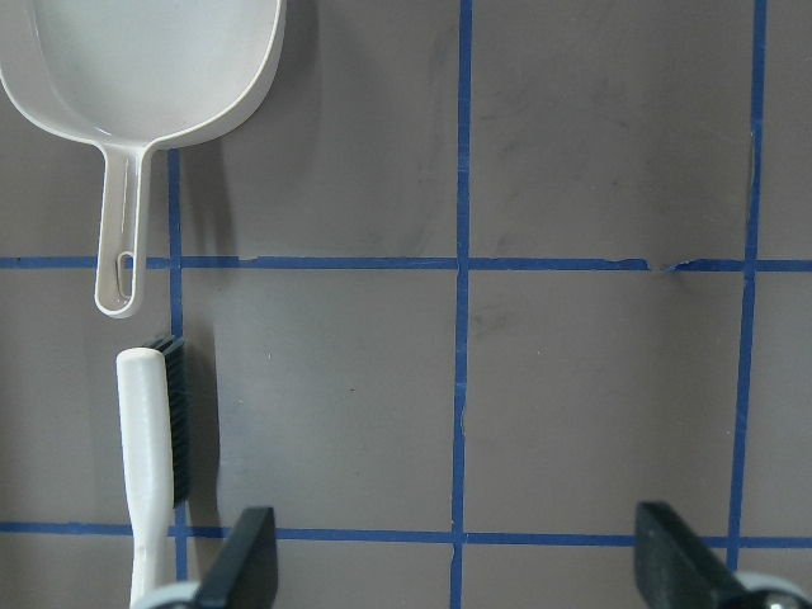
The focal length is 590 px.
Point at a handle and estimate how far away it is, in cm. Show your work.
Location: (124, 199)
Opposite edges: (118, 318), (127, 148)
Size in the image = sqrt((127 - 118)**2 + (318 - 148)**2) = 170 px
Physical size ~ 12.4 cm
Depth = focal length * physical size / size in the image = 590 * 12.4 / 170 = 43.0 cm
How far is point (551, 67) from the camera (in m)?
0.475
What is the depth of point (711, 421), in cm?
49.6
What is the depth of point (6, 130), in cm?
49.2
